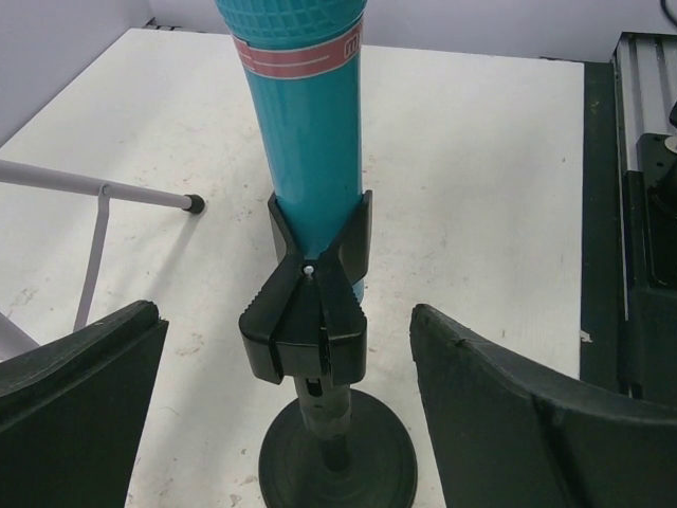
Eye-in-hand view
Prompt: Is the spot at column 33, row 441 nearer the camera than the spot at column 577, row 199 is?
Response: Yes

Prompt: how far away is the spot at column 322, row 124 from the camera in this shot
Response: It's about 0.137 meters away.

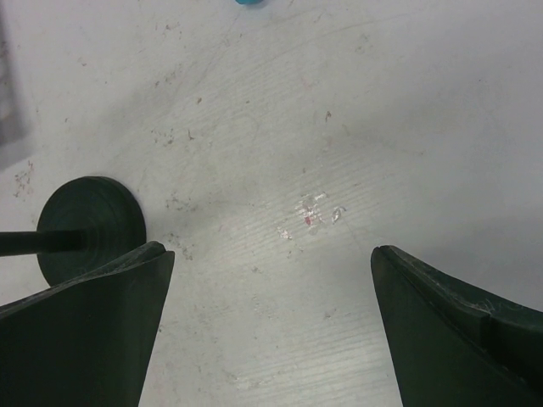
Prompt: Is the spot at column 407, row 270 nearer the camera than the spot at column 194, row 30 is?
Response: Yes

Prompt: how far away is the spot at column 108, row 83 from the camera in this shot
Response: It's about 0.328 meters away.

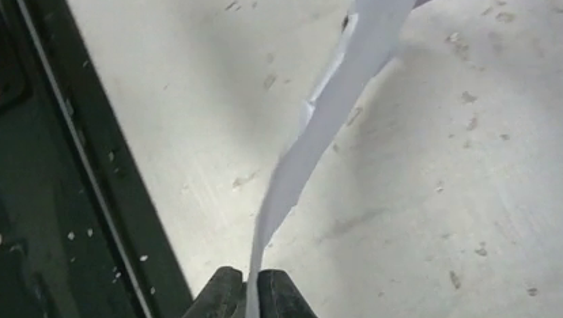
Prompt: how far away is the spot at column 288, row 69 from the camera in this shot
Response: It's about 0.401 meters away.

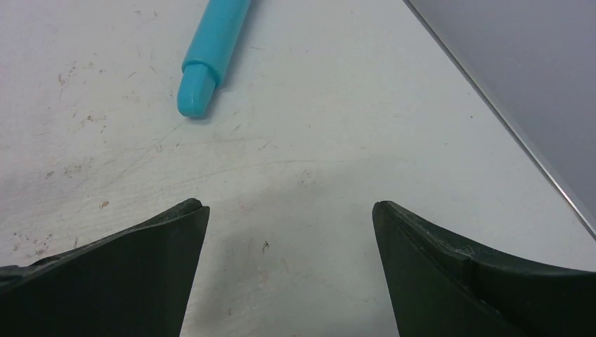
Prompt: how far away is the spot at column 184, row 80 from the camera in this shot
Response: It's about 0.220 meters away.

